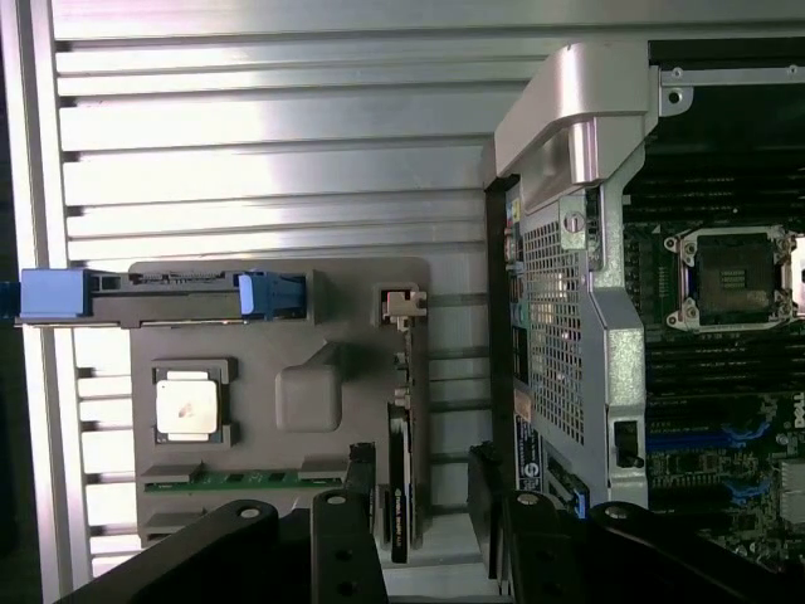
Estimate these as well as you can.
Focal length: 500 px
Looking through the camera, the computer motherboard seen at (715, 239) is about 36 centimeters away.
